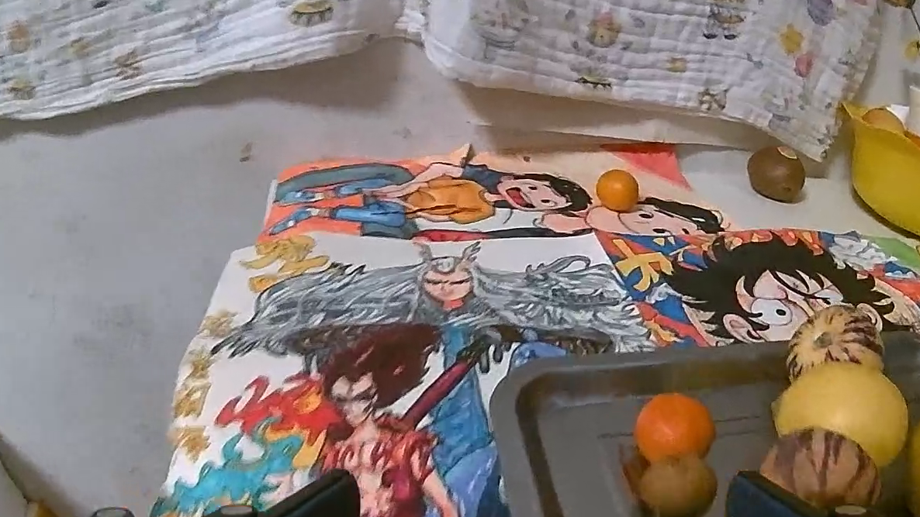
Let me check the distance from the small round orange fruit seen at x=673, y=422 to the large yellow round fruit seen at x=845, y=398.
about 0.074m

Could you tell me the width of the small round orange fruit seen at x=673, y=422?
about 0.034m

Checking: how far is the large yellow round fruit seen at x=845, y=398 from my camera right now?
about 0.213m

